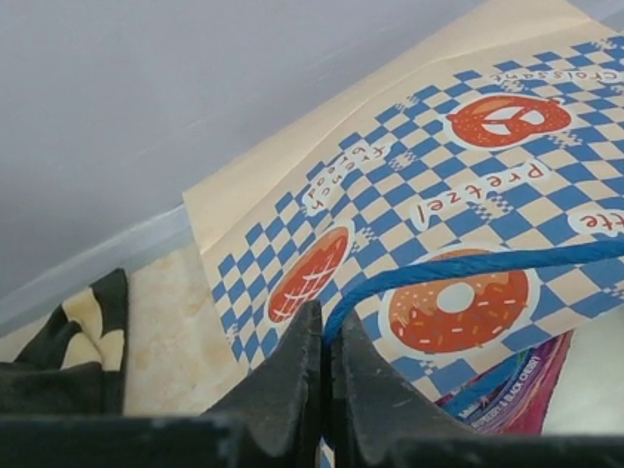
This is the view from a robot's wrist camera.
<question>Which one's further back, pixel (134, 208) or pixel (359, 359)?</question>
<answer>Pixel (134, 208) is further.</answer>
<question>distance from camera to pixel (553, 399)?</question>
<answer>It's roughly 39.4 centimetres from the lens.</answer>
<question>depth from camera for pixel (186, 97)</question>
<answer>Close to 46.9 centimetres.</answer>
<question>Depth estimate for pixel (620, 373), please.</question>
<answer>39.0 centimetres from the camera.</answer>
<question>depth of pixel (427, 248)</question>
<answer>Its depth is about 21.8 centimetres.</answer>
<question>distance camera pixel (156, 230)</question>
<answer>Around 56.0 centimetres.</answer>
